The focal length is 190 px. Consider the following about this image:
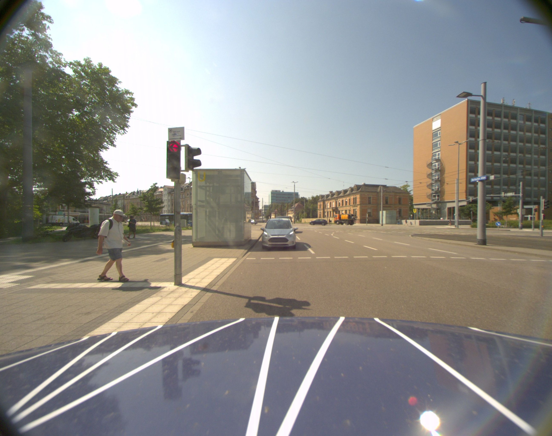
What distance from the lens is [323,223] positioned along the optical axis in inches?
1904

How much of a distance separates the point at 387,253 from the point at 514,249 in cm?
756

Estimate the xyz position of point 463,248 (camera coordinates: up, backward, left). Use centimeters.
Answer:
(-157, -1086, -1044)

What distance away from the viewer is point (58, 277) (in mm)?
5724

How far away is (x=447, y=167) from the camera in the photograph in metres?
64.6

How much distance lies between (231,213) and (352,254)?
20.8 ft

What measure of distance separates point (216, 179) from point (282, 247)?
200 inches

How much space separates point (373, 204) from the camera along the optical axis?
66.7 metres

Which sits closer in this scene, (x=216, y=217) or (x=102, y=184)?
(x=216, y=217)

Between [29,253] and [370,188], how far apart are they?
74.5m

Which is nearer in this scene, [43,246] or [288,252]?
[288,252]

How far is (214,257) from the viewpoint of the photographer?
8147 millimetres

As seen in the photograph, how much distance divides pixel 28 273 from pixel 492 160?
3803 inches

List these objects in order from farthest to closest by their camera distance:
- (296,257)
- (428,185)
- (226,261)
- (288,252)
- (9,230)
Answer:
(428,185) → (9,230) → (288,252) → (296,257) → (226,261)

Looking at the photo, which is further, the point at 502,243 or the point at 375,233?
the point at 375,233

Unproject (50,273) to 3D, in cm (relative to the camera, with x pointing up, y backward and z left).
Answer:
(-167, -611, 713)

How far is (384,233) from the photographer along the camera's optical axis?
2216cm

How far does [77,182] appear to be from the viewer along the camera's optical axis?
14.5 meters

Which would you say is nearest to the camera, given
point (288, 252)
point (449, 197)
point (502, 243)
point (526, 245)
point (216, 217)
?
point (288, 252)

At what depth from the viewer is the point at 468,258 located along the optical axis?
24.6 feet

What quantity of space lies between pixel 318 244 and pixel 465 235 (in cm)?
1778

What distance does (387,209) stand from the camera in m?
66.8

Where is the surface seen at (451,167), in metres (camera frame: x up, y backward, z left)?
(17.31, -63.47, -57.03)
